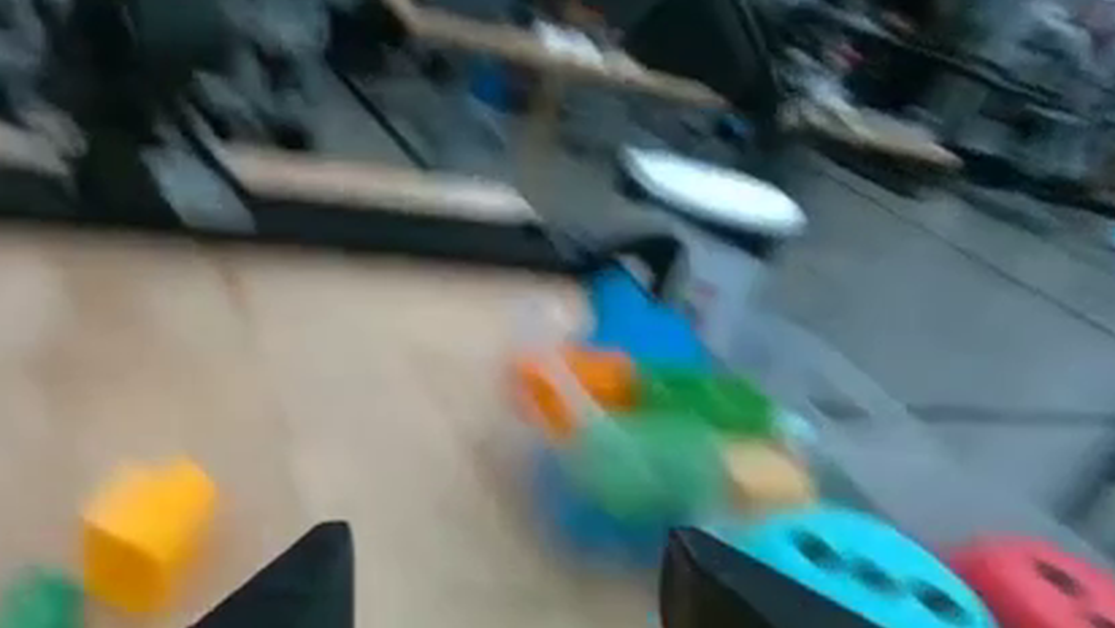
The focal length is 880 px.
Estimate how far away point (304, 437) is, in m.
0.425
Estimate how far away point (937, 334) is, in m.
3.493
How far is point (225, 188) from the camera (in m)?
0.585
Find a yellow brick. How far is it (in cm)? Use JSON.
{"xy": [150, 510], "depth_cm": 31.0}
